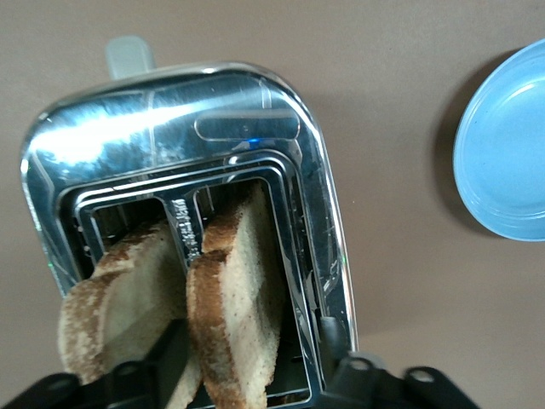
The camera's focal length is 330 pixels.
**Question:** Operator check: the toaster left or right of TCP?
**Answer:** left

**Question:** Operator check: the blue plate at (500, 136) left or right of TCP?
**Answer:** right

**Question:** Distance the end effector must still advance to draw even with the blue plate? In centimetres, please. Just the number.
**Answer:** 17.2

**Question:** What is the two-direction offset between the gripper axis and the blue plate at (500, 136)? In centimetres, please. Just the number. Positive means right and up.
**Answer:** 23.4, 11.8

